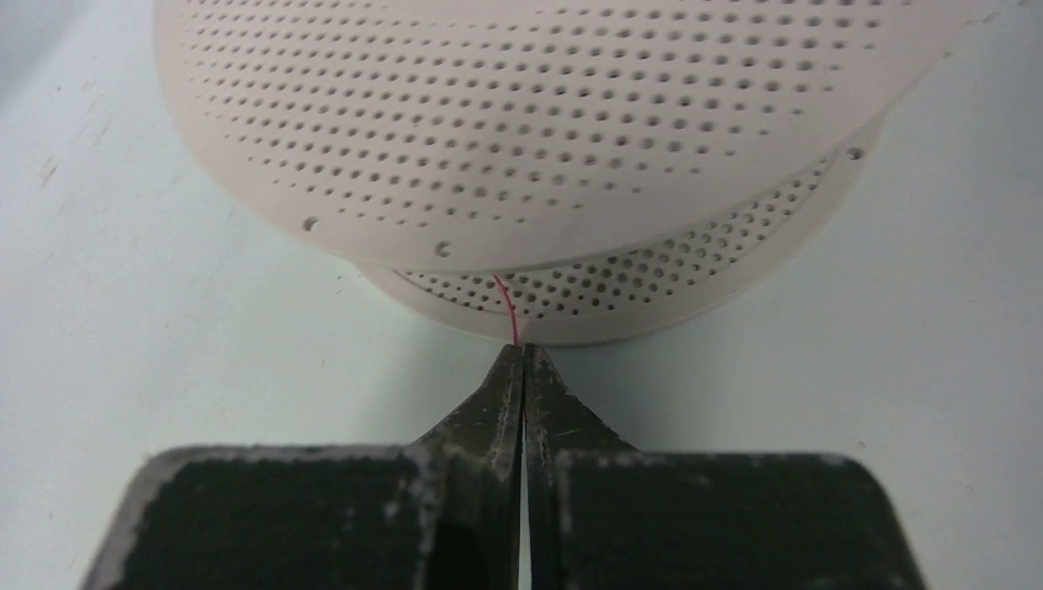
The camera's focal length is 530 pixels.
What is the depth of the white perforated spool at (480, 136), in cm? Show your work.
Real size ≈ 13.4 cm
Opposite edges: (185, 136), (850, 136)
Apparent size = 850 − 185 = 665 px
Distance from the camera = focal length × real size ÷ apparent size = 530 × 13.4 ÷ 665 = 10.7 cm
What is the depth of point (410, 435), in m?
0.155
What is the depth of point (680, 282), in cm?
14.1
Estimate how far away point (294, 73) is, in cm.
11.8
